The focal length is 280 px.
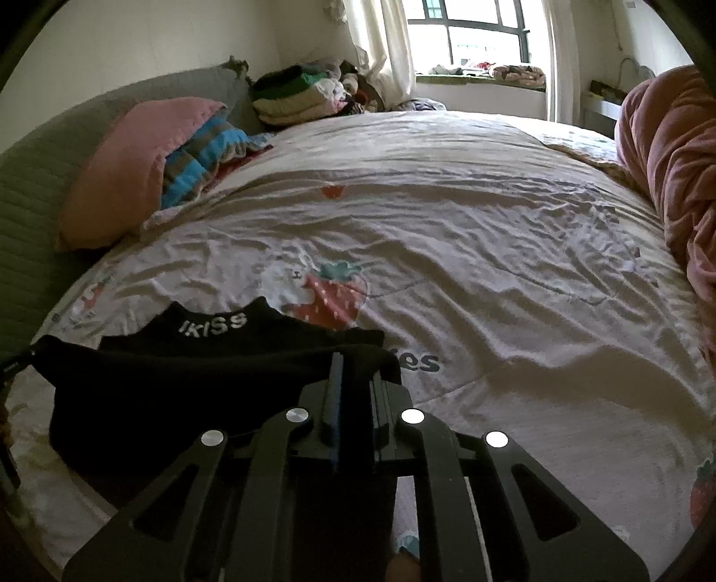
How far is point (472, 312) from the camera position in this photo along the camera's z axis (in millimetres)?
236

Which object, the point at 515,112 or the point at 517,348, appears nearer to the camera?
the point at 517,348

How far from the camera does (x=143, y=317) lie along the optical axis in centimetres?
32.1

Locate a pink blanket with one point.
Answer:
(671, 156)

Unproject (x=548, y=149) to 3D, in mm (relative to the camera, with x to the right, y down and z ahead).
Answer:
(592, -442, 602)

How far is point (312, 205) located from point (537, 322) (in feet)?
1.241

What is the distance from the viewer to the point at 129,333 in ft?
0.994

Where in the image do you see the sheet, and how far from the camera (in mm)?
(492, 268), 271 mm

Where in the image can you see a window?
(479,40)

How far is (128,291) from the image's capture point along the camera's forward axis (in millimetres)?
378

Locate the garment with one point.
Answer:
(178, 381)

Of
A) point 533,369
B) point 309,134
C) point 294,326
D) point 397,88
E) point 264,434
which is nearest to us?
point 264,434

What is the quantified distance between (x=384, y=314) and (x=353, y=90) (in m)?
1.886

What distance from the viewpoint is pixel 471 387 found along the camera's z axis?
0.191 metres

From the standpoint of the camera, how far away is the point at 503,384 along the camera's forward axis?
0.183 meters

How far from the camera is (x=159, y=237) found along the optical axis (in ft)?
1.648

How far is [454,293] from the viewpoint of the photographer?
0.256 meters

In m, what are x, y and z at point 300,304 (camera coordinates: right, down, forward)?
(-0.060, 0.012, 0.291)

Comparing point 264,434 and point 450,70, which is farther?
point 450,70

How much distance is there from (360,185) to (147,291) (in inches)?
16.25

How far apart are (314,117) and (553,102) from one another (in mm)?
2113
